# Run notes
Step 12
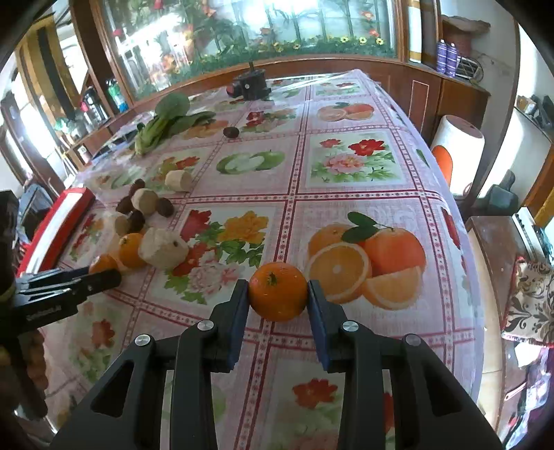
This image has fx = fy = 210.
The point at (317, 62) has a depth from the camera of 85 centimeters.
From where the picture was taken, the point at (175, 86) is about 101 centimeters away.
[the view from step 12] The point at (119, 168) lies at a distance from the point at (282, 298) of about 44 centimeters.
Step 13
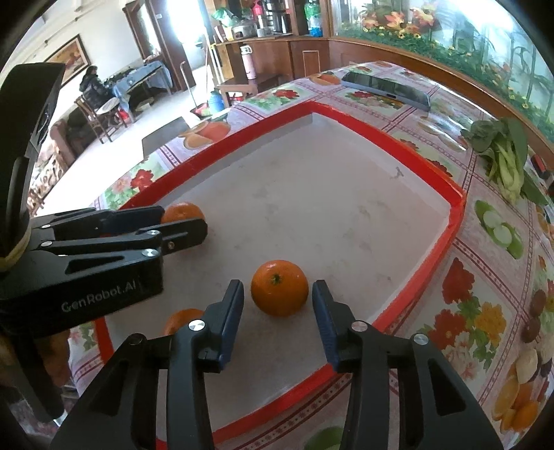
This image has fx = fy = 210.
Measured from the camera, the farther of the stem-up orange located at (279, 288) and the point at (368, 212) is the point at (368, 212).
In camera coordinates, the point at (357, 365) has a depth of 6 centimeters.
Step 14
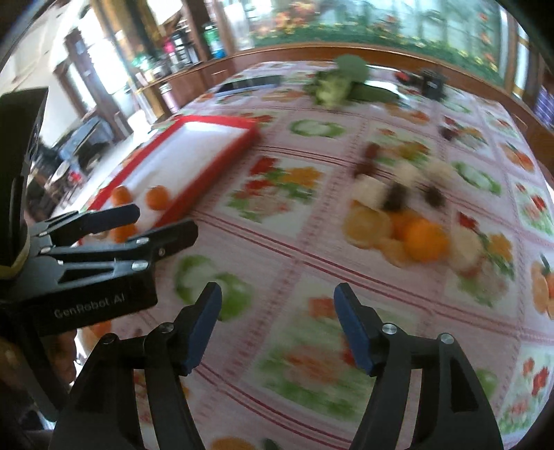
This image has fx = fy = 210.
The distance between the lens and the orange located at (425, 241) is 13 centimeters.
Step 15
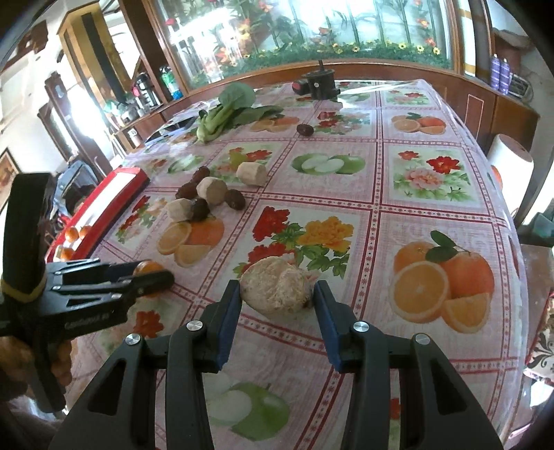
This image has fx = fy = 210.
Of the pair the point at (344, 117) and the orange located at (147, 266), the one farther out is the point at (344, 117).
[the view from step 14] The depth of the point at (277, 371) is 13 centimeters.
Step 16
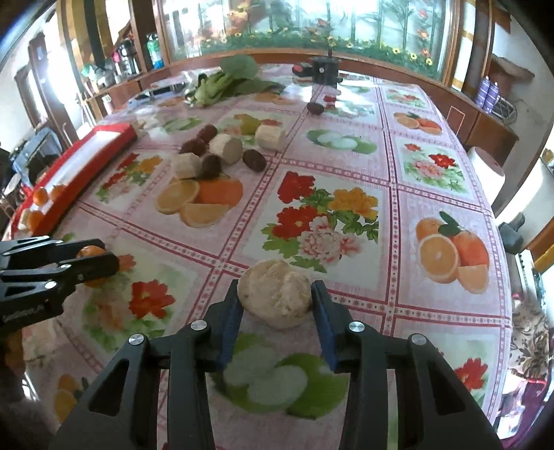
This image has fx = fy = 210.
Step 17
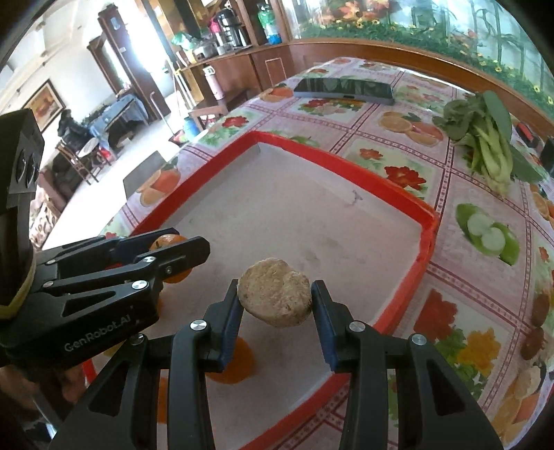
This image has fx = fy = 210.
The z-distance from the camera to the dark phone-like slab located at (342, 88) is 27 centimeters.
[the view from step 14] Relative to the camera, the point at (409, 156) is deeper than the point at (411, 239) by 7 centimeters.
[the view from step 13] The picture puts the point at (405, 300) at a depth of 9 centimeters.
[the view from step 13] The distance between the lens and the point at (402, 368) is 6 centimeters.
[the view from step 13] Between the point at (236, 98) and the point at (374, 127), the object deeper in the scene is the point at (236, 98).
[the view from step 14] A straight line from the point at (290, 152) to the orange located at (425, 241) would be 19 centimeters long.
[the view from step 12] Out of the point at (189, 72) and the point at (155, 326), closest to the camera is the point at (155, 326).
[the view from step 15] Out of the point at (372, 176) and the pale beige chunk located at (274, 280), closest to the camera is the pale beige chunk located at (274, 280).
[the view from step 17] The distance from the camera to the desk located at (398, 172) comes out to 17 centimeters.
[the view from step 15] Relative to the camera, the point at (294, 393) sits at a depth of 10 centimeters.
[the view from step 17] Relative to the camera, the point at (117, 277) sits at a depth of 8 centimeters.
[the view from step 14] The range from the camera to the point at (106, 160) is 247 centimeters.
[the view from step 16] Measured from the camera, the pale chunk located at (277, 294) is 10 centimeters away.
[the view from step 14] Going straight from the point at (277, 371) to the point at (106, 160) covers 378 centimeters.
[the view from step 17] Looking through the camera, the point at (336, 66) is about 36 centimeters away.
